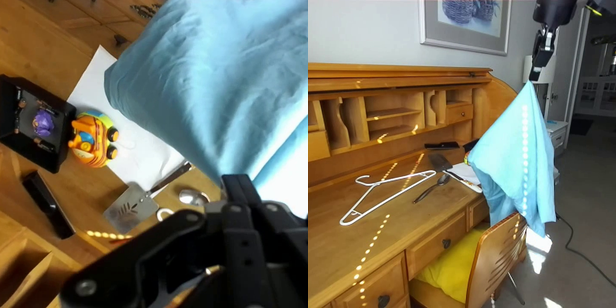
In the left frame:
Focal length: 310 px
Prompt: Ignore everything else; how wide is the toy car near (91, 140)? No need to be exact.
Response: About 84 mm.

Prompt: what depth is the toy car near (91, 140) at
No need to be exact.
Response: About 624 mm.

Prompt: If you measured straight from the toy car near (91, 140) to the spatula near (131, 208) with a ruler, what would you get? No need to be exact.
Response: About 186 mm.

